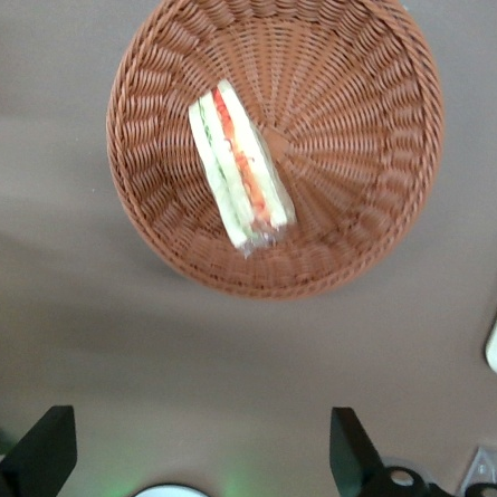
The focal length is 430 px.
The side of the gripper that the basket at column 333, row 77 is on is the right.
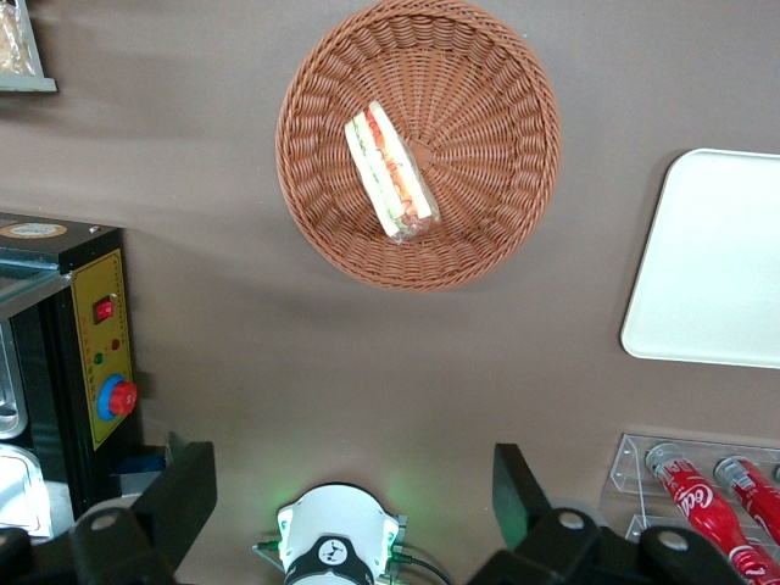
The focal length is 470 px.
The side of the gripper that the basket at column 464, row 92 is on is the right.
